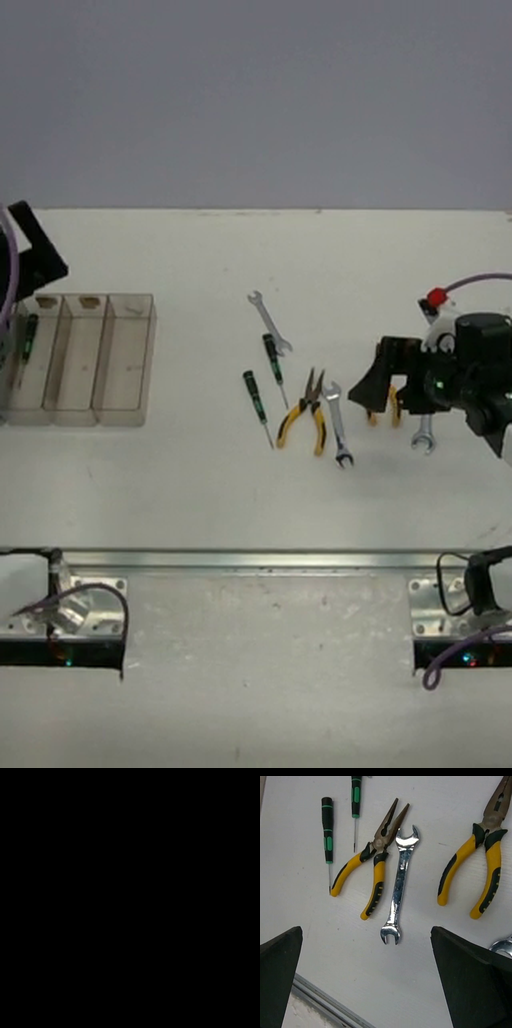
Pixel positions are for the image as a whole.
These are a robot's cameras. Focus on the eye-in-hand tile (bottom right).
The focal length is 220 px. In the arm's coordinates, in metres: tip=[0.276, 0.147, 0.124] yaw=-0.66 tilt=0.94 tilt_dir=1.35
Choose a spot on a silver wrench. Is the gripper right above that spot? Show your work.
Silver wrench: pixel (401, 888)
Going straight down, the gripper lands at: (421, 913)
Gap right in the image ≈ -0.026 m
Gap up in the image ≈ 0.032 m
Image right, in the arm's axes = (cos(yaw), sin(yaw)) = (cos(-0.66), sin(-0.66)) = (0.790, -0.613)
Image up, in the arm's axes = (-sin(yaw), cos(yaw)) = (0.613, 0.790)
Move = gap right * image right + gap up * image up = -0.026 * (0.790, -0.613) + 0.032 * (0.613, 0.790) = (-0.001, 0.041) m
Goal = tip + move = (0.276, 0.147) + (-0.001, 0.041) = (0.275, 0.188) m
Distance to move = sqrt((-0.001)^2 + 0.041^2) = 0.041 m
Lined up (within 0.02 m)? 0.041 >= 0.02, so no
